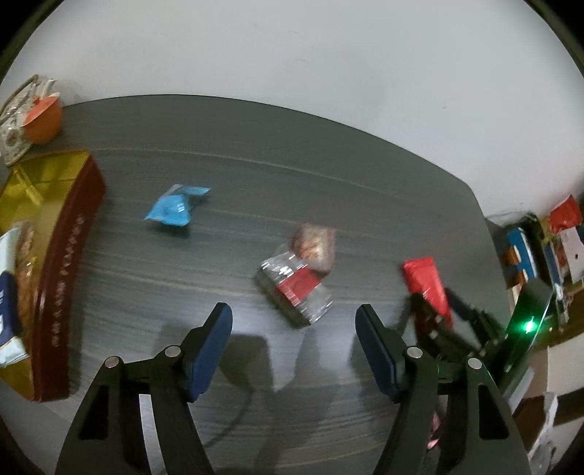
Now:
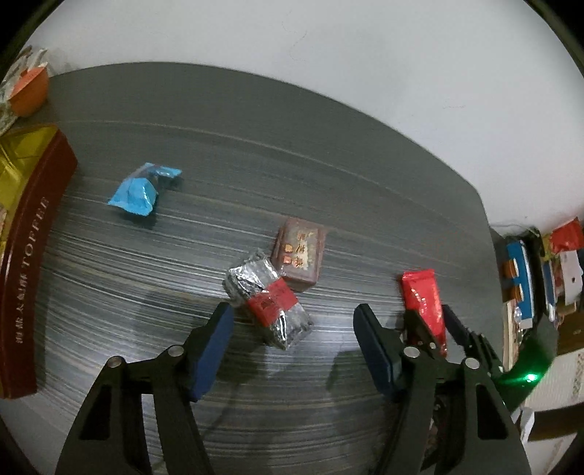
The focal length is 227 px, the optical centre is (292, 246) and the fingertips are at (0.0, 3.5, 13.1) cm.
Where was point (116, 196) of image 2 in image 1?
[153, 212]
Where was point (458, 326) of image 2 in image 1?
[462, 303]
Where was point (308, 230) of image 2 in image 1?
[319, 231]
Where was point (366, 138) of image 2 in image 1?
[363, 151]
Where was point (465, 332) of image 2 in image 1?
[468, 308]
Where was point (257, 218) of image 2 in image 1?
[276, 225]
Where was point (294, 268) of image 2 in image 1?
[311, 260]
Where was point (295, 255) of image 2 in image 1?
[311, 250]
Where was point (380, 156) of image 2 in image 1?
[377, 166]
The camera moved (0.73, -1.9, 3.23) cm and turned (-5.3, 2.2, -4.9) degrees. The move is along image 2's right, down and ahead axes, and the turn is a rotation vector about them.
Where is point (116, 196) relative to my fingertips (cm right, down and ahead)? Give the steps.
In image 1: (153, 212)
Lens distortion: too large to triangulate
Depth ≈ 12.7 cm
Right of the camera ≈ -13.0 cm
Down from the camera ≈ -3.7 cm
From the fingertips = (right, down, depth) − fingertips = (-13.0, -3.7, 12.7) − (0.0, 3.5, 13.1) = (-13.0, -7.2, -0.4) cm
Would the fingertips close on that exact spot? no
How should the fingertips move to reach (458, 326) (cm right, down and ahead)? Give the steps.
In image 1: (462, 303)
Lens distortion: noticeable, but triangulation still works here
With the camera's turn undone = (462, 303) rotated by (5.3, -2.2, 4.9) degrees = (441, 293)
Parallax in y = 293 − 326 = -33 px
Pixels from centre = 293 − 246 = 47 px
Depth = (focal length × move down − pixels from centre × move ahead) ÷ parallax = (227 × (-1.9) − 47 × 3.23) ÷ (-33) = (-431.3 − 151.81) ÷ (-33) = -583.11 ÷ (-33) = 17.7 cm
Right of the camera ≈ 17.3 cm
Down from the camera ≈ 8.4 cm
From the fingertips = (right, down, depth) − fingertips = (17.3, 8.4, 17.7) − (0.0, 3.5, 13.1) = (17.3, 4.9, 4.6) cm
Would the fingertips close on that exact spot? no
